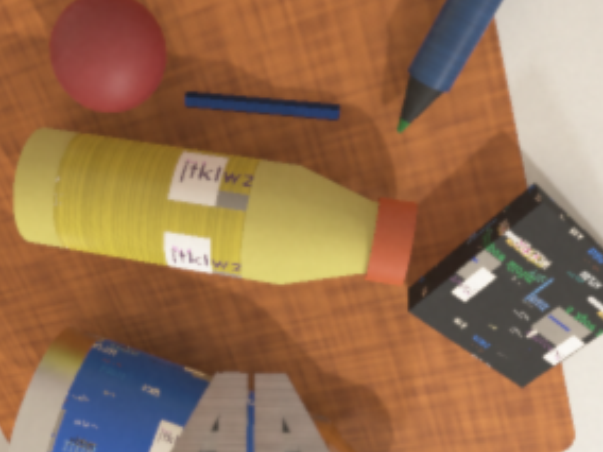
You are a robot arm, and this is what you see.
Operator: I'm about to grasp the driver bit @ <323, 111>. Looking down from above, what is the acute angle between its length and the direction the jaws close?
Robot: 2°
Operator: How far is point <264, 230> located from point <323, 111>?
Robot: 5 centimetres
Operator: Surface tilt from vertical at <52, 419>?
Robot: 57°
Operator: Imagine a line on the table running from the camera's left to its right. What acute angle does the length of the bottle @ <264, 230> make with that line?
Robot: 7°
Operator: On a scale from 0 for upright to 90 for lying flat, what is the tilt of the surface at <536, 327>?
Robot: 74°
